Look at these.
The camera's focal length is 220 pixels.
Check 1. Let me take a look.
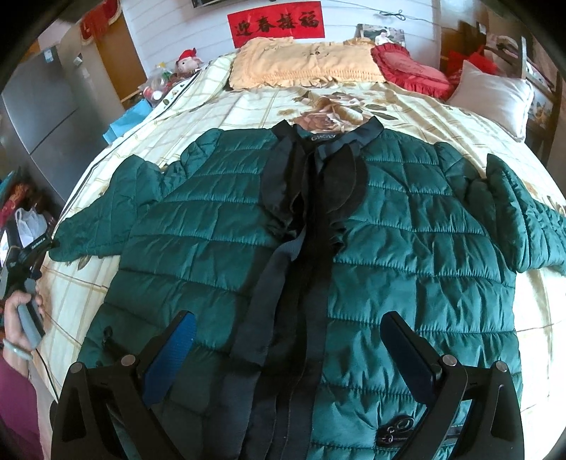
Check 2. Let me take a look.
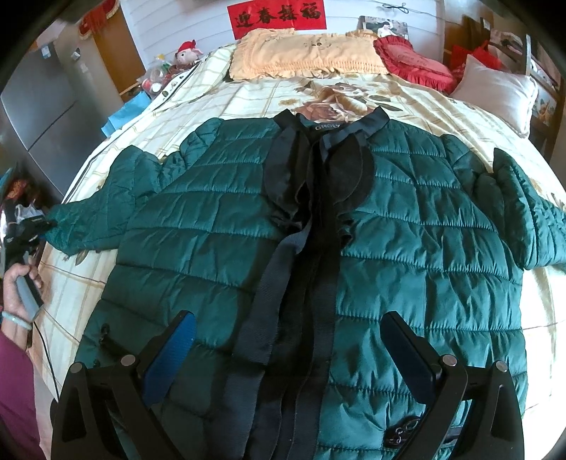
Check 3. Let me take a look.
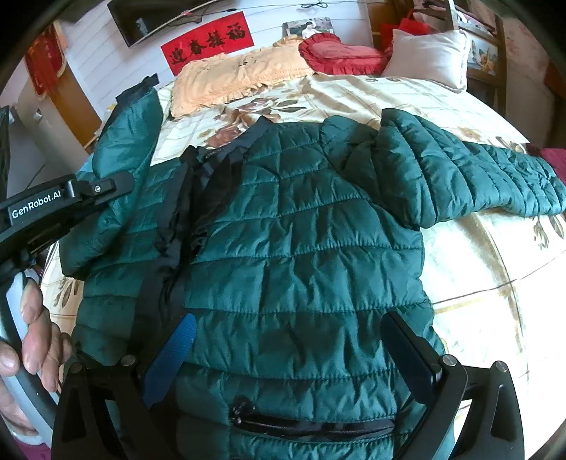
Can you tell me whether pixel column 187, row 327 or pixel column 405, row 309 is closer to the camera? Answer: pixel column 187, row 327
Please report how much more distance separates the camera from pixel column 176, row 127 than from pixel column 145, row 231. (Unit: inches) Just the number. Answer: 11.3
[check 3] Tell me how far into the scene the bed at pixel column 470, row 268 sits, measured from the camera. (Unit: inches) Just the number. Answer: 5.9
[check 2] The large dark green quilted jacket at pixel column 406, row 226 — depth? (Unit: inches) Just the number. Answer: 6.8
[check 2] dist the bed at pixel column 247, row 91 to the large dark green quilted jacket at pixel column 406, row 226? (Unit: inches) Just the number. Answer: 21.3
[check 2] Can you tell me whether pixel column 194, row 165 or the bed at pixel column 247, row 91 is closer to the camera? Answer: pixel column 194, row 165
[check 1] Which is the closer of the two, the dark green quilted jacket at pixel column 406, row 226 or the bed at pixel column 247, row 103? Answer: dark green quilted jacket
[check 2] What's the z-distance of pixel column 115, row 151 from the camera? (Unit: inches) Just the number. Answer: 17.2
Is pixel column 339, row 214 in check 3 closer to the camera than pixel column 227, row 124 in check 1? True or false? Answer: true
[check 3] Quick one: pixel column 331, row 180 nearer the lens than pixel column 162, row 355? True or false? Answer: false
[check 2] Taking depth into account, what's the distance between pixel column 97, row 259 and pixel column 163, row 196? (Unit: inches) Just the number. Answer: 6.6
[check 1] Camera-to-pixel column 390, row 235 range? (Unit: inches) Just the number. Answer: 7.1
